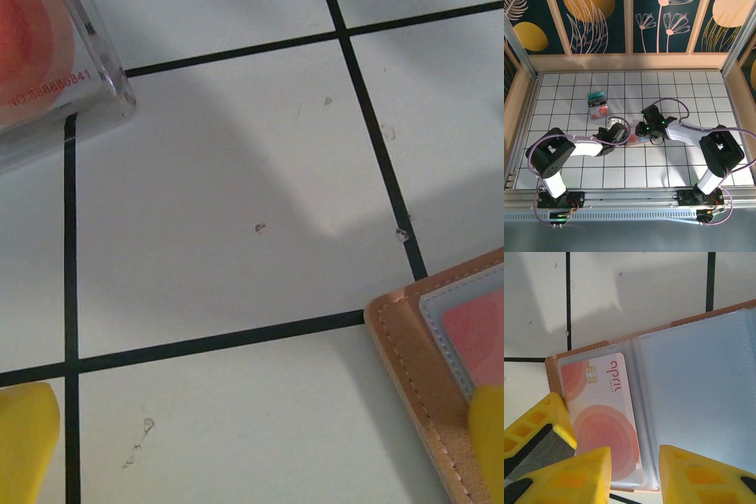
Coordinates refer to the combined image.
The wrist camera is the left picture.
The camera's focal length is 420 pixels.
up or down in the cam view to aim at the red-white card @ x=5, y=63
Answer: Up.
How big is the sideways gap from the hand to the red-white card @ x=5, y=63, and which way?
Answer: Left 0.075 metres.
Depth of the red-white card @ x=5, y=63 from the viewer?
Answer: 0.120 metres.
